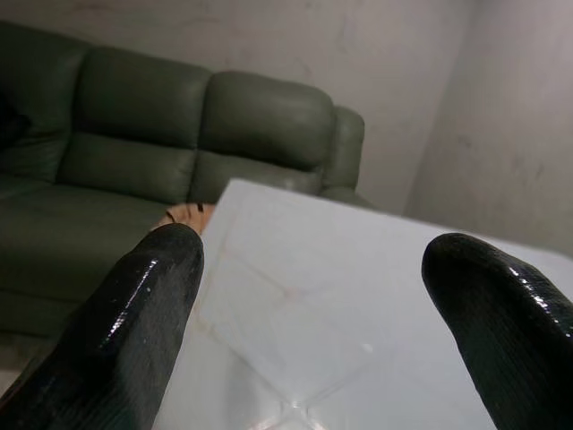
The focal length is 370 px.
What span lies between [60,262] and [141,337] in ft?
3.313

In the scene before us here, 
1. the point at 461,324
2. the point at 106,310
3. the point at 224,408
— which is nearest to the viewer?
the point at 106,310

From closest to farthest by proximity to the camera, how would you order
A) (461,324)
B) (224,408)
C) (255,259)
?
1. (461,324)
2. (224,408)
3. (255,259)

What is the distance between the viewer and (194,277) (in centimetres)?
9.4

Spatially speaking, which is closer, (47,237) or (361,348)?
(361,348)

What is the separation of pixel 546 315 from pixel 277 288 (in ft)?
1.226

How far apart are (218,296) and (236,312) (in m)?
0.030

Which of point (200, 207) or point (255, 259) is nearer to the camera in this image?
point (255, 259)

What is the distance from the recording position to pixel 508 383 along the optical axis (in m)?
0.069

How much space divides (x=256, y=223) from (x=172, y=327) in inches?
20.50

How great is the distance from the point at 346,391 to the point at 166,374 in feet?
0.860

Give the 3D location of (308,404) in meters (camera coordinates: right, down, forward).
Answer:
(0.015, 0.149, 0.283)

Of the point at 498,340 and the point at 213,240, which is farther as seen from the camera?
the point at 213,240

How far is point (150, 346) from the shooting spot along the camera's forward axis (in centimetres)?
6.8

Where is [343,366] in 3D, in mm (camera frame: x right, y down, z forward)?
(49, 139, 330)

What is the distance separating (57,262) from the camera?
90.4 centimetres

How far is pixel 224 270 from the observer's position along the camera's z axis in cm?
43.4

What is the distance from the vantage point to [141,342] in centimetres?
6.4

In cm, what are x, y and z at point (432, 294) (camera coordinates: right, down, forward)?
(3.9, 2.2, 9.8)

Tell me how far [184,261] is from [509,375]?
0.235 ft

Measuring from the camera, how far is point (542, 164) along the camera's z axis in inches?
39.41

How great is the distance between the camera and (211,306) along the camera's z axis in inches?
14.45

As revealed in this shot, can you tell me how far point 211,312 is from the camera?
14.16 inches
